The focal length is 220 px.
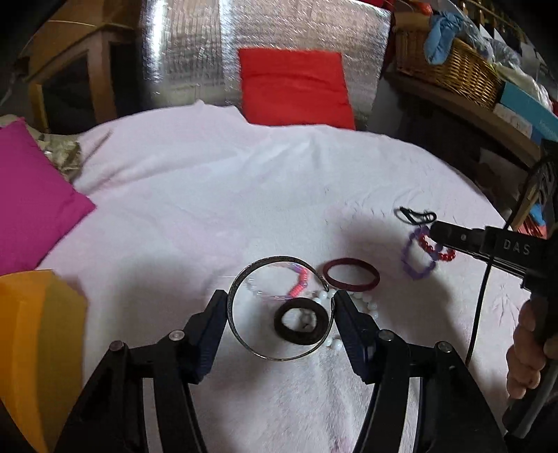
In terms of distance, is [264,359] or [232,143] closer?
[264,359]

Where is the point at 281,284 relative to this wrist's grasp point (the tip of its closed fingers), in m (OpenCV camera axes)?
(0.003, 0.007, 0.067)

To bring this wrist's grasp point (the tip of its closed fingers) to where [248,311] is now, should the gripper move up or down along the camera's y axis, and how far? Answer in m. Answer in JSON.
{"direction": "down", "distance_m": 0.028}

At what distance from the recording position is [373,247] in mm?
231

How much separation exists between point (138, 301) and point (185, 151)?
313mm

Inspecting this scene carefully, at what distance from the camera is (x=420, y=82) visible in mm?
495

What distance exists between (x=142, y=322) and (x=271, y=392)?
12.7 cm

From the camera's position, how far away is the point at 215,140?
1.298 ft

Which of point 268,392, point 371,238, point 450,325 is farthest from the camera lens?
point 371,238

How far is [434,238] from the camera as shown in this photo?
0.522 feet

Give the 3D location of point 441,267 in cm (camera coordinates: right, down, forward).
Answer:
(20.7, 3.6, 21.2)

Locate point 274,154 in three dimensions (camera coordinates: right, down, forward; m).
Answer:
(-0.008, -0.161, 0.385)

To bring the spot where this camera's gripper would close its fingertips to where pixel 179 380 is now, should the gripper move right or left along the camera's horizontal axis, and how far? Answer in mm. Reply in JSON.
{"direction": "left", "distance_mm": 31}

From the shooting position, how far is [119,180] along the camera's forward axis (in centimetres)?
33.4

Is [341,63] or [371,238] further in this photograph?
[341,63]

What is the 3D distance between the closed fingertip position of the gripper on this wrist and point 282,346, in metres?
0.058

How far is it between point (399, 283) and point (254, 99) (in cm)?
65.5

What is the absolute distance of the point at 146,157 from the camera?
1.143ft

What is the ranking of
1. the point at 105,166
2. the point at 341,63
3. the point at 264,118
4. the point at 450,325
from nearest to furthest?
the point at 450,325 → the point at 105,166 → the point at 264,118 → the point at 341,63

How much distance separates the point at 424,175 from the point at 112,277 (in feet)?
1.957

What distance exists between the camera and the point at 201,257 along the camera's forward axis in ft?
0.688

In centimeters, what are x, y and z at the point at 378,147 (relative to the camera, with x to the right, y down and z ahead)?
(26.1, -24.0, 47.9)

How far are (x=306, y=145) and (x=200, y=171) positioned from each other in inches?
8.98

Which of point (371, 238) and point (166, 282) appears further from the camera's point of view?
point (371, 238)

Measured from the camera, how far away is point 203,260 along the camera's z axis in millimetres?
208

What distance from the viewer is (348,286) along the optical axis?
191mm

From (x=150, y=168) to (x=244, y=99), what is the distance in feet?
1.395
